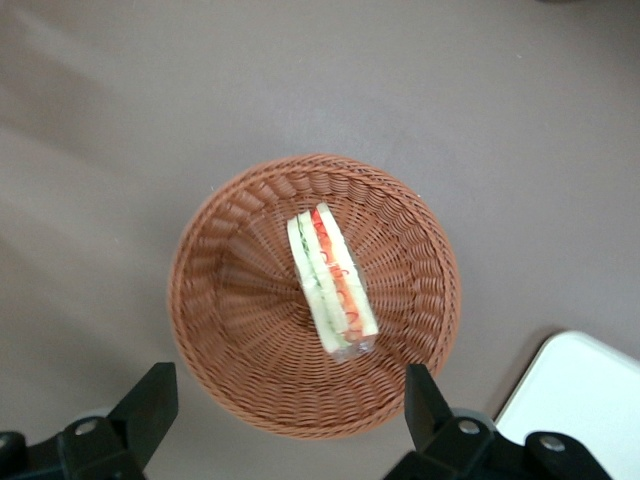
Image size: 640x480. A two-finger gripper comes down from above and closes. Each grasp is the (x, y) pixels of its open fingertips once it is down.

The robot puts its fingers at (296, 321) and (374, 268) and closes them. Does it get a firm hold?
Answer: Yes

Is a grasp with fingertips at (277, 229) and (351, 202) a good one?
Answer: No

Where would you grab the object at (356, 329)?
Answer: [[293, 295], [367, 264]]

